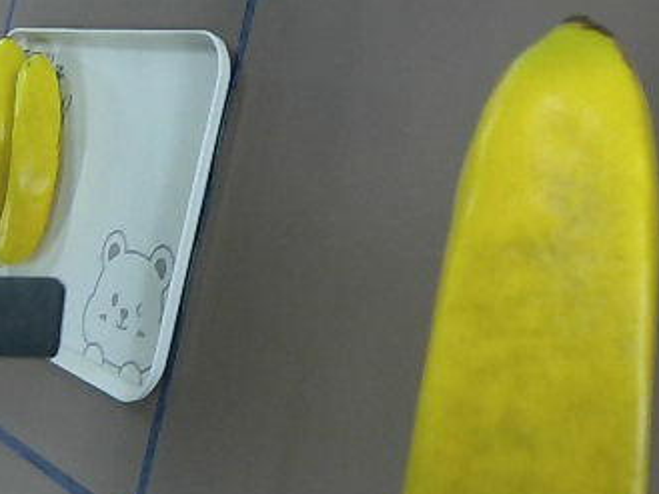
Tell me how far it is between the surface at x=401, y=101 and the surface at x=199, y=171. 183 mm
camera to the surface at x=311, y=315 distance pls 557 mm
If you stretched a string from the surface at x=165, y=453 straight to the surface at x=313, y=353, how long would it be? 156 mm
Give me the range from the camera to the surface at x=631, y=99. 141 mm
